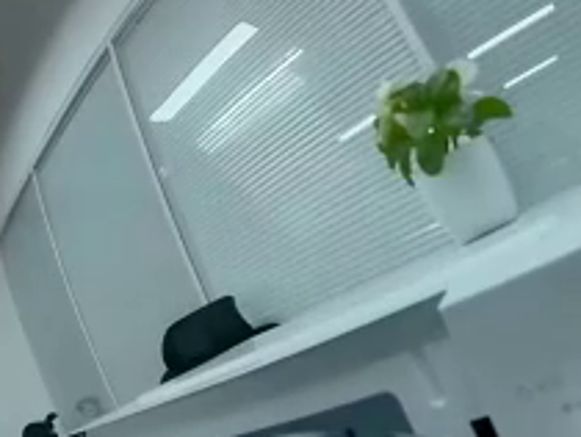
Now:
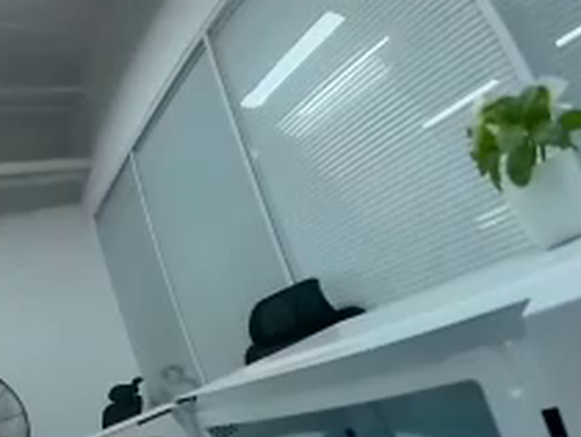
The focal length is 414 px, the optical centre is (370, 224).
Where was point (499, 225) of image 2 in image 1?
[416, 234]
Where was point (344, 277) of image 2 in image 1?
[260, 294]
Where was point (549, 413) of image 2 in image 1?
[478, 424]
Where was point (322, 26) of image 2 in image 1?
[234, 37]
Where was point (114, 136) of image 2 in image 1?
[16, 154]
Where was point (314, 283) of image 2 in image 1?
[229, 301]
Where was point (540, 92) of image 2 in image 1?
[450, 75]
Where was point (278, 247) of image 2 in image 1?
[190, 267]
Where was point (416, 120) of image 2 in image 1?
[332, 133]
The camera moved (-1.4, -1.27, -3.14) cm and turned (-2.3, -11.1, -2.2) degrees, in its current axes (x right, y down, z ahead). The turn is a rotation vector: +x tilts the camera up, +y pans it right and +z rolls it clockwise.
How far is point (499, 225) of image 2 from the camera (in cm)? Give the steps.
Same point in image 1: (416, 234)
Lens distortion: small
Corrected for the turn = (416, 234) rotated by (2.3, 11.1, 2.2) degrees = (500, 221)
Shift in y = 221 - 225 = -4 px, too small to triangulate
Depth ≈ 106.3 cm
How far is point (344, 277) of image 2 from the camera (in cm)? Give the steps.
Same point in image 1: (260, 294)
Lens distortion: small
Corrected for the turn = (260, 294) rotated by (2.3, 11.1, 2.2) degrees = (341, 272)
Shift in y = 272 - 277 = -5 px, too small to triangulate
Depth ≈ 141.3 cm
